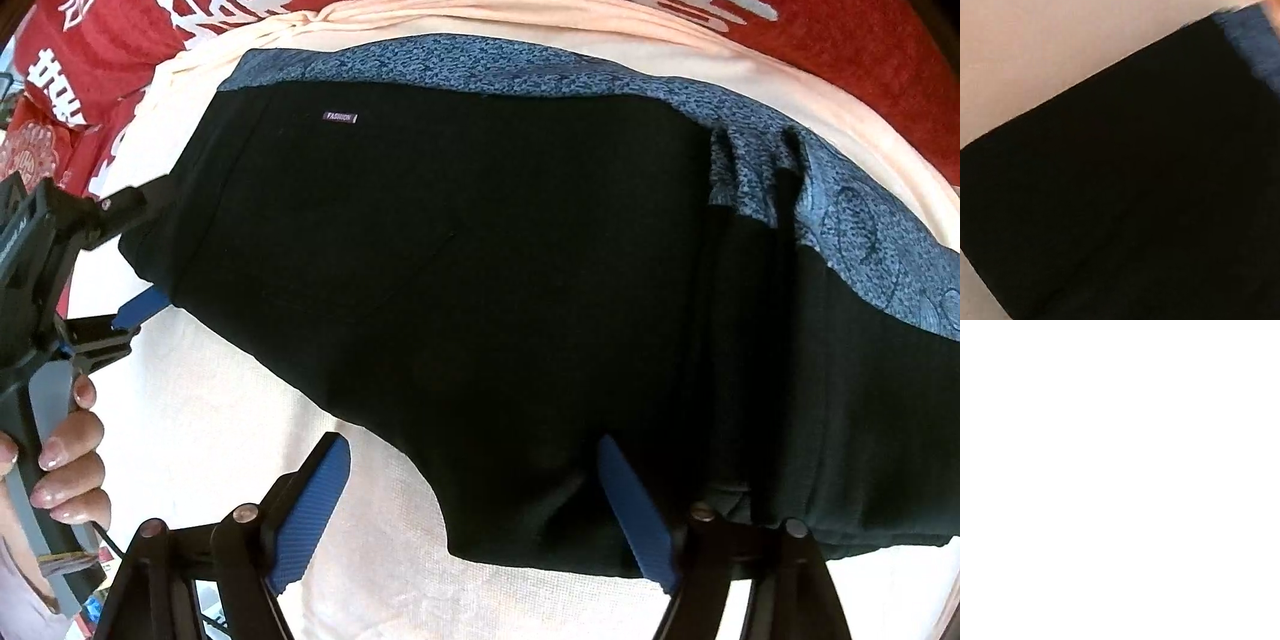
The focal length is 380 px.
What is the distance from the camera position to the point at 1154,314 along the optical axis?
12.9 cm

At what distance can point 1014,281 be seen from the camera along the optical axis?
0.395 ft

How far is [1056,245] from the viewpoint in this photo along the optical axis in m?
0.128

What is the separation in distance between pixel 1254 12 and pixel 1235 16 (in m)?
0.014

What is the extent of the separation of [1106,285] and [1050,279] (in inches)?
0.78

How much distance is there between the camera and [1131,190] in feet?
0.469

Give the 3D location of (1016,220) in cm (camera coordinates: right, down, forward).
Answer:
(-3.6, 1.9, 12.5)

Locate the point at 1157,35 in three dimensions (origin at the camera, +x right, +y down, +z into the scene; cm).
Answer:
(1.4, -5.6, 16.5)

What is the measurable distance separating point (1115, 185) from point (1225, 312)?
0.220 feet

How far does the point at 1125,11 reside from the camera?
0.162 metres

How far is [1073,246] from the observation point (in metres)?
0.130

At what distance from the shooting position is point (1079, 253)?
0.129 meters

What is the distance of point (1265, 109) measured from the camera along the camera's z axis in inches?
6.75

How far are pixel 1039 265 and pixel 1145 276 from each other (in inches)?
1.54

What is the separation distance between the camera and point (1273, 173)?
0.541ft

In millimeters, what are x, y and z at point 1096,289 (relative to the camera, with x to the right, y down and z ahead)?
(-9, 43, 126)
